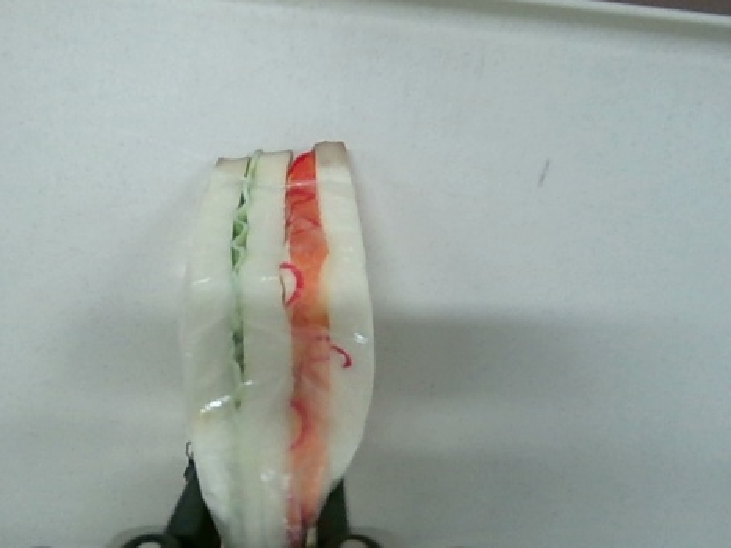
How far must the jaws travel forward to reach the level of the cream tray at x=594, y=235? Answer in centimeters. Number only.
6.8
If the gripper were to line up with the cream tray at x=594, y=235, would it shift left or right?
right
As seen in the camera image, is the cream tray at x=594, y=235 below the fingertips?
nope
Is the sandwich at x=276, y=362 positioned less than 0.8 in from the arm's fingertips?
nope
